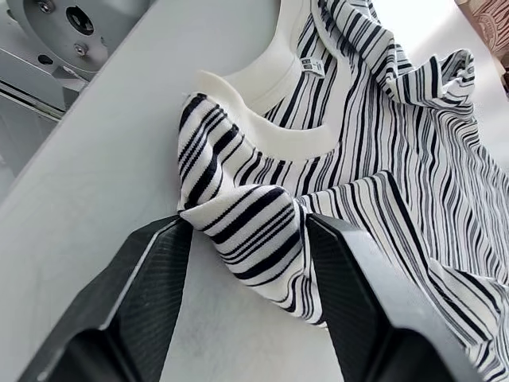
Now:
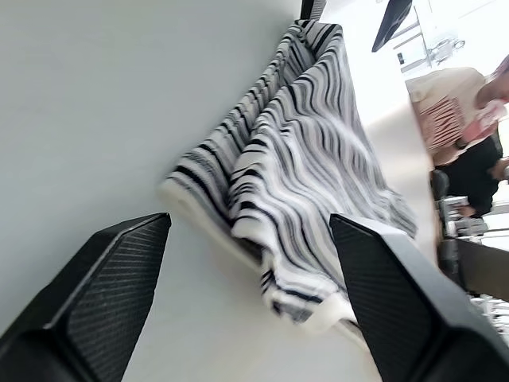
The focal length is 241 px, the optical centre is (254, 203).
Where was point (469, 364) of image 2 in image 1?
on the gripper
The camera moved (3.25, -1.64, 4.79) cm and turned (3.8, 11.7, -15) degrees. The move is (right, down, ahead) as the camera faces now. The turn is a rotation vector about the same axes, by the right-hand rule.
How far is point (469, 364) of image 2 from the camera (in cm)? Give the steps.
Same point in image 1: it moves with the camera, so can't triangulate
Depth ≈ 4.5 cm
